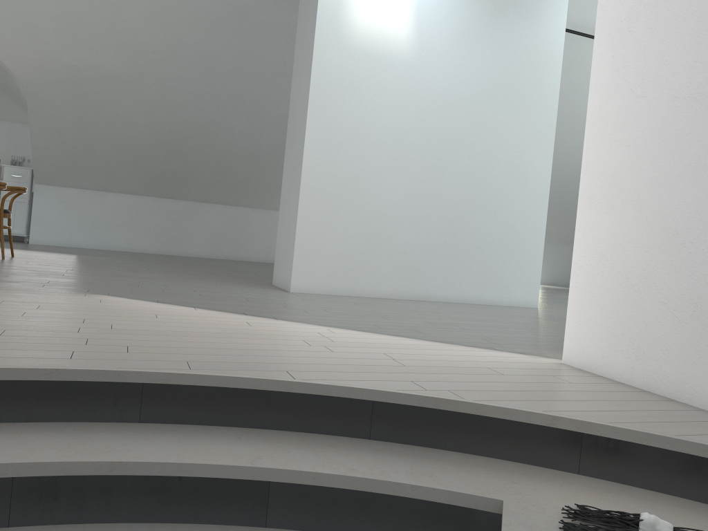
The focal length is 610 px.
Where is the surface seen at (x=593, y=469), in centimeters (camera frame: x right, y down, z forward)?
(76, 70, 194)

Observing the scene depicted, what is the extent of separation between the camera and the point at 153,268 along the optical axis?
6678mm

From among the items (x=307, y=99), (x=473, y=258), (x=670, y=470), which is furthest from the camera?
(x=473, y=258)

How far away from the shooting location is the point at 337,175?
5547mm

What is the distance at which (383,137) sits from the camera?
569 cm

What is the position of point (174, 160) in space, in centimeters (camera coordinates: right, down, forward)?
(-270, -130, 921)

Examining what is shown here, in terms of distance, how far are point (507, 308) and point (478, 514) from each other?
172 inches

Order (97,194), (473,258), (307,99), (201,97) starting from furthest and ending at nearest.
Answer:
(97,194) > (201,97) > (473,258) > (307,99)

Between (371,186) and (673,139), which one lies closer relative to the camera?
(673,139)

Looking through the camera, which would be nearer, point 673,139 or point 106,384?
point 106,384

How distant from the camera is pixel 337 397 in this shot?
2109 mm

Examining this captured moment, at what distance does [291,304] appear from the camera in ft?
14.7

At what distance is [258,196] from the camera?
10.2 meters

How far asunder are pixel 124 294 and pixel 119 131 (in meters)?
5.22

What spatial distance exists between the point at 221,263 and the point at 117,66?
3.04 meters

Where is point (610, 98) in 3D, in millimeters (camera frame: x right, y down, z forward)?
(1207, -700, 2888)

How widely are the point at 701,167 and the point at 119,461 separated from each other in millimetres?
2309

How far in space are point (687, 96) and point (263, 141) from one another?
7231 mm

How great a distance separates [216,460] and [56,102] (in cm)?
760

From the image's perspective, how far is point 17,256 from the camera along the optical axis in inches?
255

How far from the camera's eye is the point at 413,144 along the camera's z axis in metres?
5.79

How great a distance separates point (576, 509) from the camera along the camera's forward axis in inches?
63.3

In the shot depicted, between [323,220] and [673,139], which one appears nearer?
[673,139]
